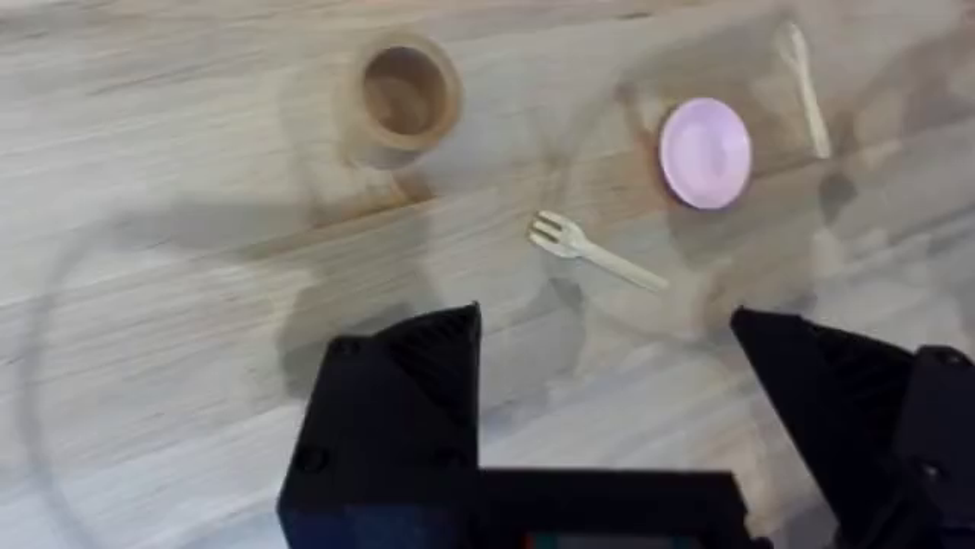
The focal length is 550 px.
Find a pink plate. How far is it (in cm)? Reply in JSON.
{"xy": [706, 142], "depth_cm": 40.6}
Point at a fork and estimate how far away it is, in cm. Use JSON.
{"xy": [556, 235], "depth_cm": 36.8}
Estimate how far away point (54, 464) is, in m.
0.276
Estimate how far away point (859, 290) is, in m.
0.470
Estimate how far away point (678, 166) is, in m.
0.395
